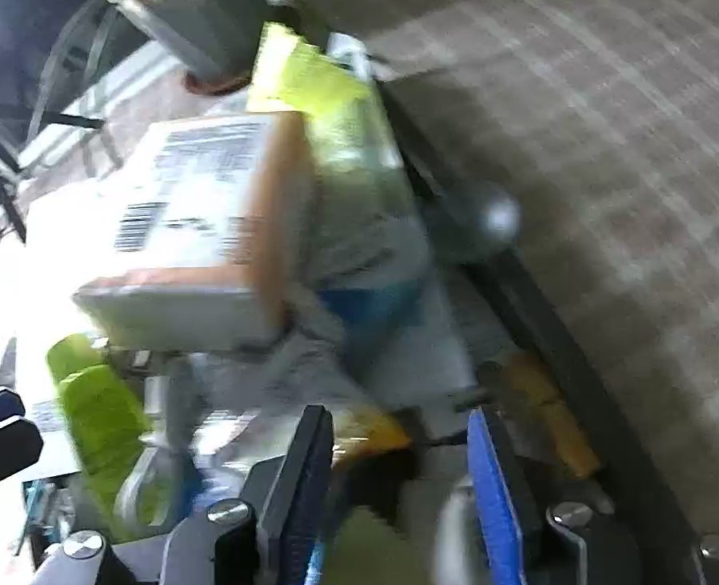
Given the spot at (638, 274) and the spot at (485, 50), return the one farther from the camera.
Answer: The spot at (485, 50)
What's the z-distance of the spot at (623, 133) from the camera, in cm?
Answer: 24.9 centimetres
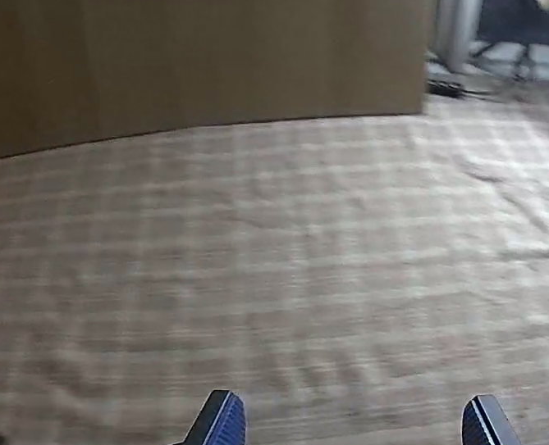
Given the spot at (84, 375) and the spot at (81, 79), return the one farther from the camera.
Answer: The spot at (81, 79)
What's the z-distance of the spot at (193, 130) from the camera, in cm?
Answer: 59.2 centimetres
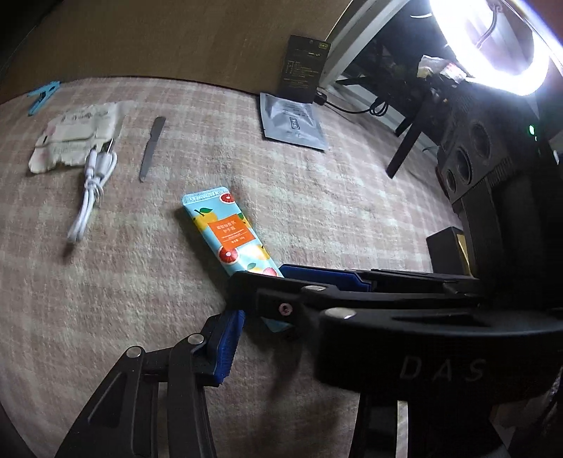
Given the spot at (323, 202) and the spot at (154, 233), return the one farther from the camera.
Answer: The spot at (323, 202)
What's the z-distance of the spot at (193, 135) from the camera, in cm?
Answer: 16.5 centimetres
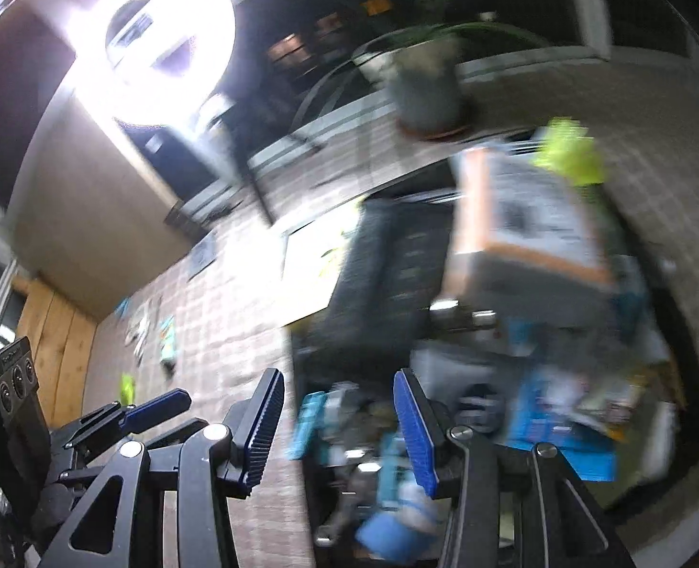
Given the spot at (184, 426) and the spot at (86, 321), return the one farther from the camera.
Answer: The spot at (86, 321)
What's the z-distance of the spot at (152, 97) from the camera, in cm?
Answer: 30.3 centimetres
